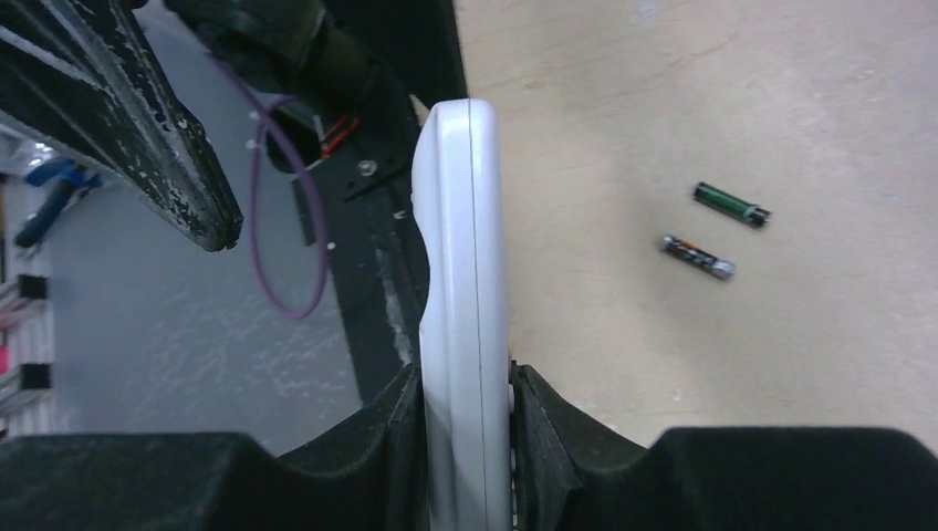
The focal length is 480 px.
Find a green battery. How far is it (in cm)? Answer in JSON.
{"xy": [711, 196], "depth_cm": 27.9}
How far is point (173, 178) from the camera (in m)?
0.097
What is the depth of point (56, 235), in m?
0.567
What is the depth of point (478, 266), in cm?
10.5
